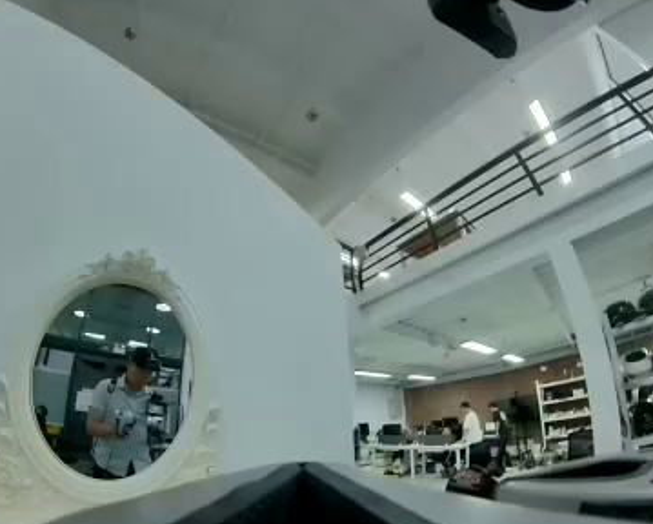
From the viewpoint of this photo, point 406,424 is 4.67 metres away.
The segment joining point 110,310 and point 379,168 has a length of 4.45 metres.
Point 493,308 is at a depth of 3.41 metres.
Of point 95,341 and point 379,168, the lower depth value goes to point 95,341.
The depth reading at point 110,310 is 0.63 metres.
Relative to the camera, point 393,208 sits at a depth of 5.36 metres.
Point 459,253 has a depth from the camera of 2.74 metres.
